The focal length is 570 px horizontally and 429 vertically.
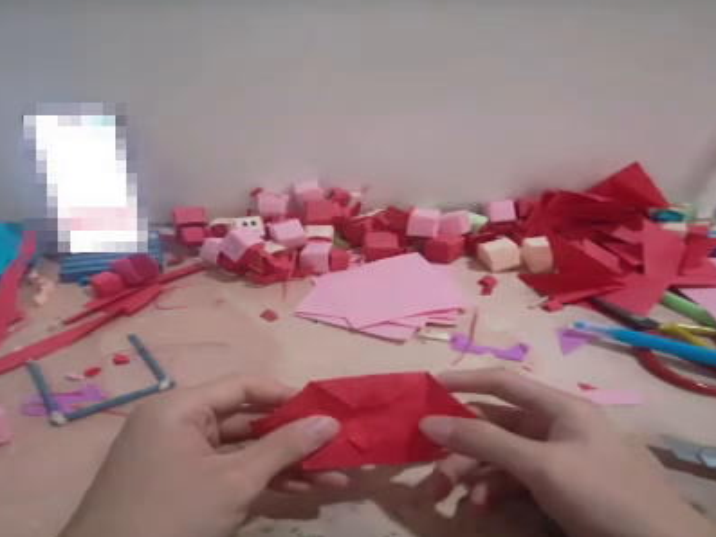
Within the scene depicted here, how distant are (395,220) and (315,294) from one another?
0.446 ft

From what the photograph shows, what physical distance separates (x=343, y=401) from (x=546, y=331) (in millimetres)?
239

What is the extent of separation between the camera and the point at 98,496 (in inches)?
7.91

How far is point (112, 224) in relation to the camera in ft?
1.829

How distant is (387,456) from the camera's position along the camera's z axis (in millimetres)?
264

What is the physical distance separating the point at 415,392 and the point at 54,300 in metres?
0.349

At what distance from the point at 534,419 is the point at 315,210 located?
0.364 meters

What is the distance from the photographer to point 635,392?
1.233 feet

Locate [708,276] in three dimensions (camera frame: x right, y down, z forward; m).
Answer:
(0.312, 0.012, 0.527)

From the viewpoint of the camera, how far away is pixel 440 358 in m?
0.404

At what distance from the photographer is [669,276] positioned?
1.669 ft

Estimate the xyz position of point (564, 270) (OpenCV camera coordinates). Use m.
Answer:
(0.181, 0.004, 0.514)

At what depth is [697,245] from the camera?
0.562 m

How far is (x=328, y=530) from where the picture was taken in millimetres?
263

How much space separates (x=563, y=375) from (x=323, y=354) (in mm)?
168

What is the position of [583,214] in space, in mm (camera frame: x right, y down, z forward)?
(213, -65, 568)

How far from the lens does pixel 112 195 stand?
556mm
